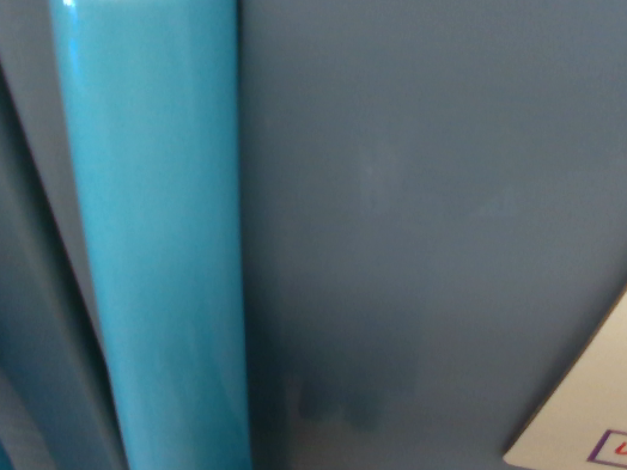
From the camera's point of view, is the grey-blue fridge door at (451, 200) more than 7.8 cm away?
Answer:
Yes.
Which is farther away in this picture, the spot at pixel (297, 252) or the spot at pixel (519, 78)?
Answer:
The spot at pixel (297, 252).
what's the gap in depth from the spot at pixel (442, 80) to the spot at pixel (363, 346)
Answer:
3.4 cm.
